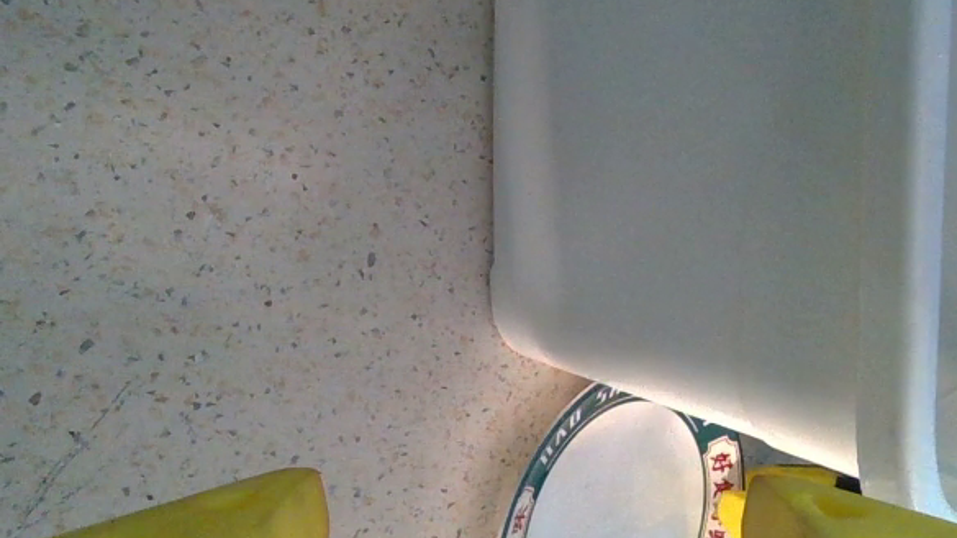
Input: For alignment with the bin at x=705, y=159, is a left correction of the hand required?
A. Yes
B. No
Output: B.
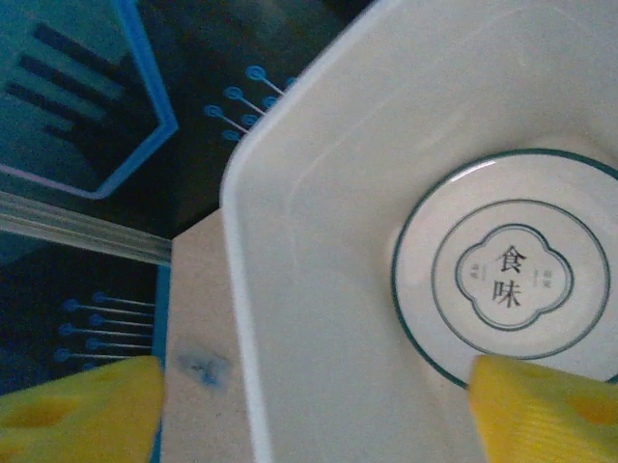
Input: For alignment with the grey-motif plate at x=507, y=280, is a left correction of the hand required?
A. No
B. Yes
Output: A.
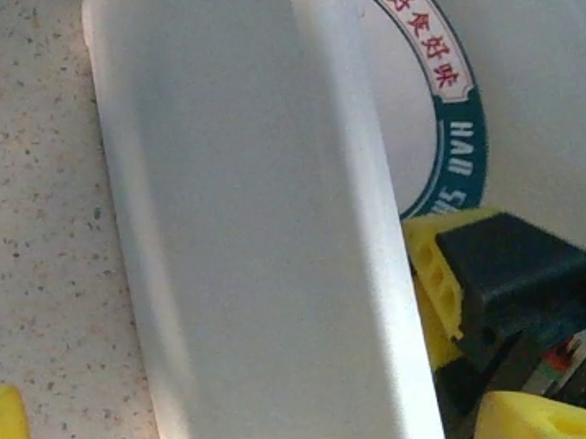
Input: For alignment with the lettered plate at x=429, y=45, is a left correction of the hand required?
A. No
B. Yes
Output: A.
